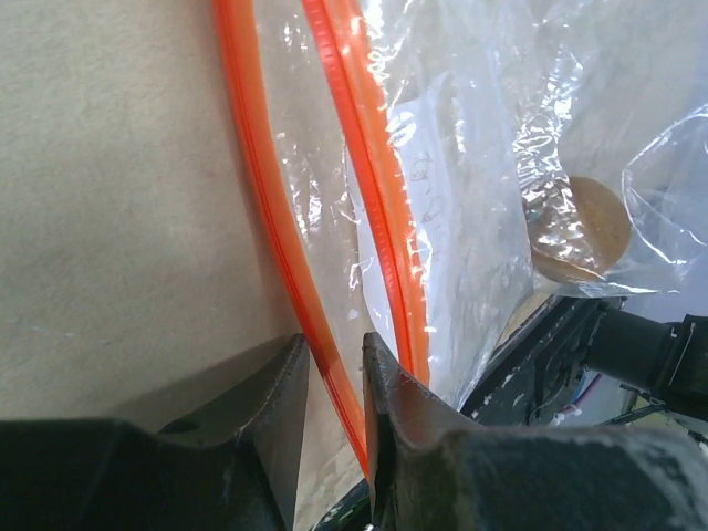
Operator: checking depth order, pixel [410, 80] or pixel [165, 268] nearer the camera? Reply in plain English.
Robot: Going with pixel [165, 268].
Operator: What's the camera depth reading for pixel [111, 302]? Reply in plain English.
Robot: Close to 10.3 centimeters.
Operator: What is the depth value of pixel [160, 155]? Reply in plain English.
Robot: The camera is 10.1 centimeters from pixel [160, 155].
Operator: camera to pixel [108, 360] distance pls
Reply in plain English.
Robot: Looks like 10.7 centimeters.
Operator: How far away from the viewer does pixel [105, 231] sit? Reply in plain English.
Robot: Somewhere near 9.8 centimeters.
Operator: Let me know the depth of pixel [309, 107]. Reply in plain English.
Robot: Roughly 12.9 centimeters.
